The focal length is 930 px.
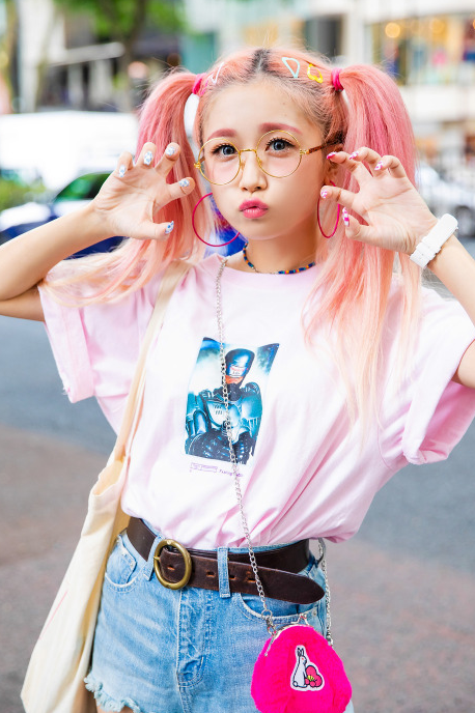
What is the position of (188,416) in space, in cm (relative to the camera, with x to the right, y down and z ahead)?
(-9, 11, 170)

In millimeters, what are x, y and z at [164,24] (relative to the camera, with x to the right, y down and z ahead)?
(-1883, -8559, 23961)

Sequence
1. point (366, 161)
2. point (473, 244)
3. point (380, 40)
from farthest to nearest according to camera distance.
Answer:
1. point (380, 40)
2. point (473, 244)
3. point (366, 161)

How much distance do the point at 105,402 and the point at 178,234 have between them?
1.24 feet

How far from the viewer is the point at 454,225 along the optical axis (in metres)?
1.55

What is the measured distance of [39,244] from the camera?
5.81ft

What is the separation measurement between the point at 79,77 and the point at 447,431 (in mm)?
38971

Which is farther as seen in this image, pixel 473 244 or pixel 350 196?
pixel 473 244

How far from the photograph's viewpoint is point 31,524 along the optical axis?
466 cm

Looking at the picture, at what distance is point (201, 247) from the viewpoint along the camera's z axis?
1915 millimetres

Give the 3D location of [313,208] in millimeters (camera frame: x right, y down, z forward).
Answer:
(143, -277, 1742)

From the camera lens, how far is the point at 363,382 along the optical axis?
159cm

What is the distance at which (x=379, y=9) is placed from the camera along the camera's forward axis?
3195 centimetres

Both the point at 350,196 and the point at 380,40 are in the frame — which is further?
the point at 380,40

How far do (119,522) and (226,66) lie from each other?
0.90 meters

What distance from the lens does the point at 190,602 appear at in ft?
5.40

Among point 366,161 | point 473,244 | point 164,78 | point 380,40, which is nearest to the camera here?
point 366,161

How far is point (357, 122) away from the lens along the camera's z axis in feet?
5.44

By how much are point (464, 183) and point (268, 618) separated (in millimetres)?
18045

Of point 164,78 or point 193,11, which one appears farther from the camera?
point 193,11

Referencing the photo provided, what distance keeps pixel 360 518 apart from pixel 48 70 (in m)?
40.4

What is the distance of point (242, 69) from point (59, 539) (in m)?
3.25

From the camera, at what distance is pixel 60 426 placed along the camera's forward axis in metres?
6.48
